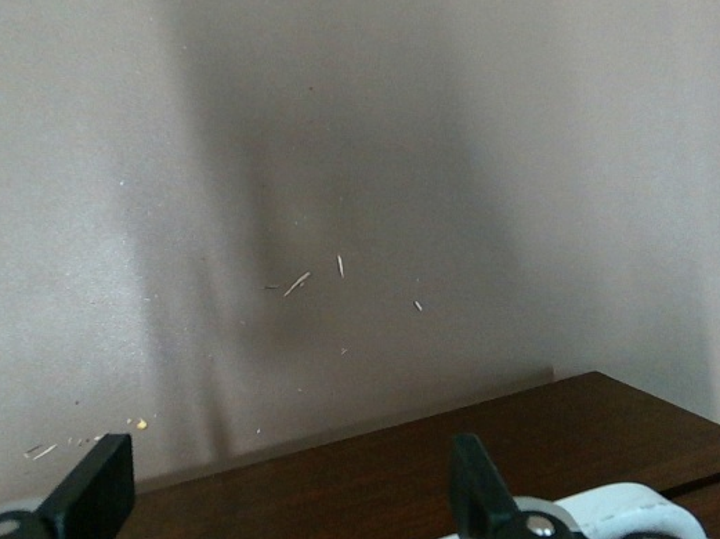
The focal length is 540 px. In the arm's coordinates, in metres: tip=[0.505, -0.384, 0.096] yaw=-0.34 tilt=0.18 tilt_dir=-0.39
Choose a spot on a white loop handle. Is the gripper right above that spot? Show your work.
White loop handle: at (617, 510)
Spot straight below the gripper: (264, 353)
Offset right in the image ≈ 0.089 m
Offset up in the image ≈ -0.014 m
Image right, in the arm's axes = (cos(yaw), sin(yaw)) = (cos(-0.34), sin(-0.34)) = (0.943, -0.333)
Image up, in the arm's axes = (-sin(yaw), cos(yaw)) = (0.333, 0.943)
Move = offset right × image right + offset up × image up = 0.089 × (0.943, -0.333) + (-0.014) × (0.333, 0.943) = (0.079, -0.043) m
Goal = tip + move = (0.505, -0.384) + (0.079, -0.043) = (0.584, -0.427) m
Distance to move = √(0.079² + (-0.043)²) = 0.090 m
Lined up (within 0.02 m)? 0.090 ≥ 0.02, so no
